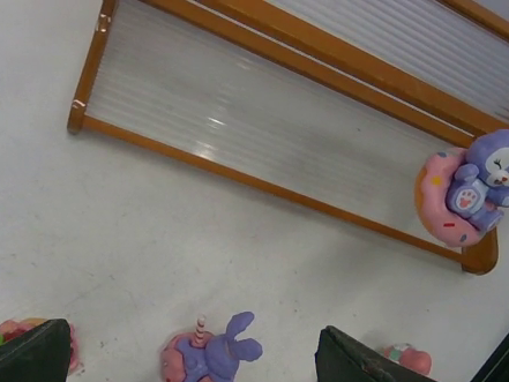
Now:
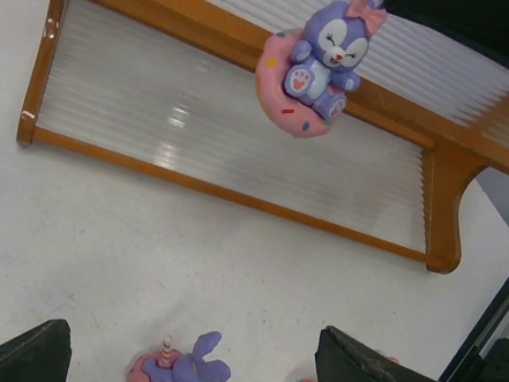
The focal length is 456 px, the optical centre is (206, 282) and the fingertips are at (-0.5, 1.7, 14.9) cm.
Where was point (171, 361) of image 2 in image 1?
[204, 342]
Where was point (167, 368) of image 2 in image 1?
[200, 348]
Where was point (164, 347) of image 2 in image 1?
[198, 327]
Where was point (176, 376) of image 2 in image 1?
[208, 355]
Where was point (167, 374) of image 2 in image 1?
[200, 353]
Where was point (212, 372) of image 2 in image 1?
[245, 350]
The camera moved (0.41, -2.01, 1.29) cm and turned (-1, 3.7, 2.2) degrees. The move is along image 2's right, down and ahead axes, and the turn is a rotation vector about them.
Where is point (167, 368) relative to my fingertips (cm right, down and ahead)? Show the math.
Same point in image 1: (200, 348)
Lens distortion: small
Corrected for the turn = (200, 348) rotated by (1, -3.7, -2.2) degrees = (173, 341)
Disparity in y = 341 - 368 = -27 px
Pixels from centre = 341 - 282 = 59 px
Depth = (focal length · move down - pixels from centre · move ahead) / disparity = (456 · (-2.01) - 59 · 1.29) / (-27) = (-916.56 - 76.11) / (-27) = -992.67 / (-27) = 36.8 cm
Right of the camera = (x - centre x) · depth / focal length = (167 - 206) · 36.8 / 456 = -3.1 cm
Down from the camera = (y - centre y) · depth / focal length = (368 - 282) · 36.8 / 456 = 6.9 cm
Offset = (right, down, depth) - fingertips = (-3.1, 6.9, 36.8) - (-0.5, 1.7, 14.9) = (-2.6, 5.2, 21.9) cm
Between the fingers? no
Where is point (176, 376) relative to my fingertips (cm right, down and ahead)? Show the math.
Same point in image 1: (208, 355)
Lens distortion: small
Corrected for the turn = (208, 355) rotated by (1, -3.7, -2.2) degrees = (181, 347)
Disparity in y = 347 - 376 = -29 px
Pixels from centre = 347 - 282 = 65 px
Depth = (focal length · move down - pixels from centre · move ahead) / disparity = (456 · (-2.01) - 65 · 1.29) / (-29) = (-916.56 - 83.85) / (-29) = -1000.41 / (-29) = 34.5 cm
Right of the camera = (x - centre x) · depth / focal length = (176 - 206) · 34.5 / 456 = -2.3 cm
Down from the camera = (y - centre y) · depth / focal length = (376 - 282) · 34.5 / 456 = 7.1 cm
Offset = (right, down, depth) - fingertips = (-2.3, 7.1, 34.5) - (-0.5, 1.7, 14.9) = (-1.8, 5.4, 19.6) cm
Between the fingers? no
